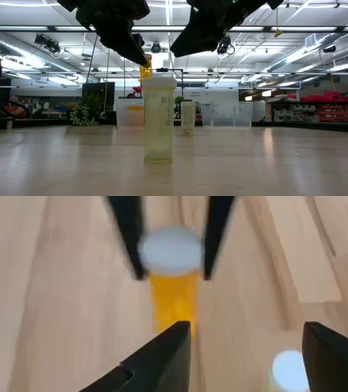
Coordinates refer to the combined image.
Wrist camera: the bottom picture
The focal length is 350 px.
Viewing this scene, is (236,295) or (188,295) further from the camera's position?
(236,295)

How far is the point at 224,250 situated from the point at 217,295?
5.1 cm

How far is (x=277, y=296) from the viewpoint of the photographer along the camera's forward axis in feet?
0.979

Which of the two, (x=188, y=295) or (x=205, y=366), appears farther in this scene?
(x=205, y=366)

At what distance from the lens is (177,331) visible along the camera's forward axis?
98 millimetres

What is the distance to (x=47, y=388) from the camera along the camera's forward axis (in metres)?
0.262

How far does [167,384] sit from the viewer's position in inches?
3.00

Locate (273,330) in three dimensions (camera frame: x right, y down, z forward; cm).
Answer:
(8.3, 3.0, 28.0)

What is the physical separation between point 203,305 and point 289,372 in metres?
0.111

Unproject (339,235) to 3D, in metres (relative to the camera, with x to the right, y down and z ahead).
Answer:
(0.173, -0.061, 0.336)

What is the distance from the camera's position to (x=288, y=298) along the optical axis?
0.298 metres

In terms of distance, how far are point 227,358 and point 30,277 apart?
0.182 metres

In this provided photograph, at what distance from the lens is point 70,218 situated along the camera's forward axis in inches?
13.80

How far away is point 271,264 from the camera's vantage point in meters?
0.317

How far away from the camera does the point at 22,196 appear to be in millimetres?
367

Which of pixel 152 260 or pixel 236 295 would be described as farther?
pixel 236 295

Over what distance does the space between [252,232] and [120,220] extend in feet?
0.732
